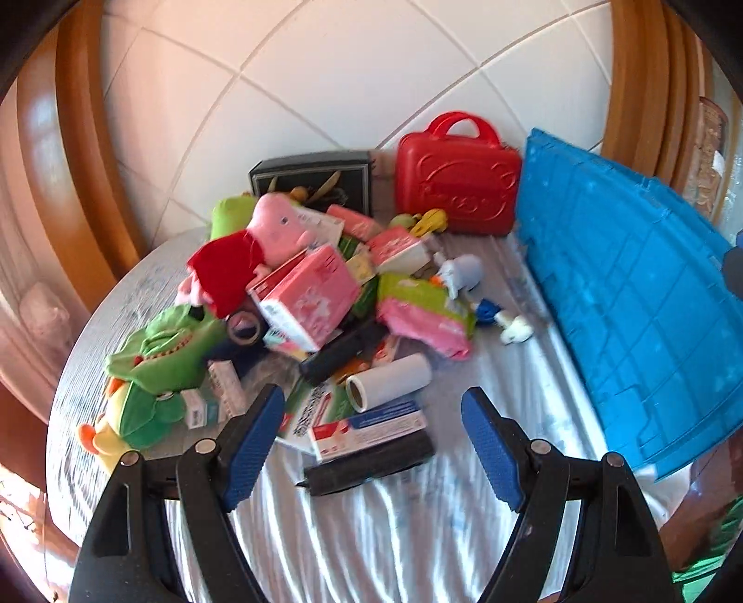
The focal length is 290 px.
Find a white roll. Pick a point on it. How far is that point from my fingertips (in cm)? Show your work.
Where the fingertips would meet: pixel (369, 386), depth ≈ 13.1 cm
White roll: pixel (389, 381), depth ≈ 33.8 cm
Forward = object depth - fingertip depth = 33.8 - 13.1 = 20.7 cm
Right of the fingertips ≈ 2.4 cm
Down from the fingertips ≈ 4.9 cm
Distance = sqrt(forward^2 + right^2 + down^2) = sqrt(20.7^2 + 2.4^2 + 4.9^2) = 21.4 cm
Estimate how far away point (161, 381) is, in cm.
28.1
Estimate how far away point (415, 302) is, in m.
0.400
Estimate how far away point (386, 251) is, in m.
0.470
